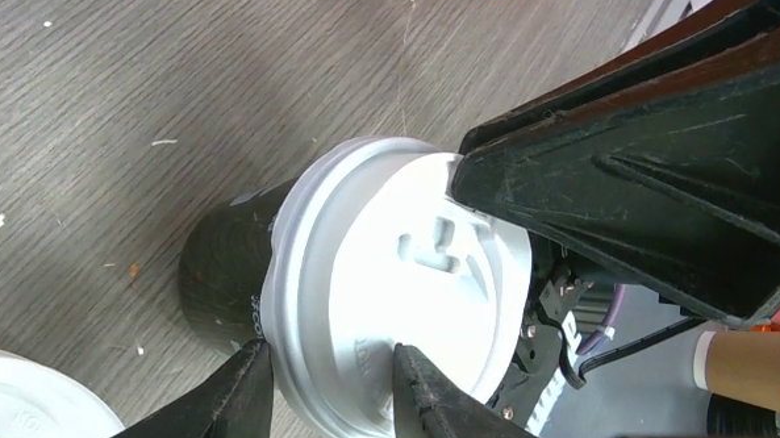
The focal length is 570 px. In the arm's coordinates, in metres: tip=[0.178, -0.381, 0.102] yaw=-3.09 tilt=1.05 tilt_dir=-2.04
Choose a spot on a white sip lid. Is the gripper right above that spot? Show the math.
White sip lid: pixel (400, 276)
Going straight down, the gripper lands at: (329, 354)
Error right in the image ≈ 0.011 m
Error up in the image ≈ 0.020 m
Image right, in the arm's axes = (cos(yaw), sin(yaw)) = (cos(-3.09), sin(-3.09)) = (-0.999, -0.052)
Image up, in the arm's axes = (-sin(yaw), cos(yaw)) = (0.052, -0.999)
Move = error right · image right + error up · image up = 0.011 · (-0.999, -0.052) + 0.020 · (0.052, -0.999) = (-0.010, -0.021) m
New position = tip + move = (0.178, -0.381) + (-0.010, -0.021) = (0.168, -0.402) m
Distance to move = √((-0.010)² + (-0.021)²) = 0.023 m
Lined up (within 0.02 m)? 0.023 ≥ 0.02, so no
